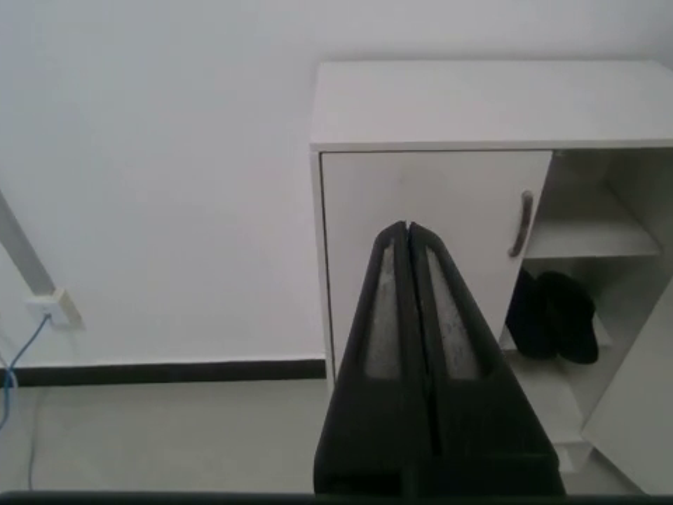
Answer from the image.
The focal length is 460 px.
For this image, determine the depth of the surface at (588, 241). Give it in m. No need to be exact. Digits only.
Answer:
0.63
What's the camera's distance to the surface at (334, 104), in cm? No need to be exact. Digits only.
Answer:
52
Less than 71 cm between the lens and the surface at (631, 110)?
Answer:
yes
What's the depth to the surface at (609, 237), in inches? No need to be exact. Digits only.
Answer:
25
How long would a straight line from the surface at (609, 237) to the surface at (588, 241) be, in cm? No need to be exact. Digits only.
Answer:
4
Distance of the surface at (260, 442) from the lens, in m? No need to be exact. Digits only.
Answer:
1.02
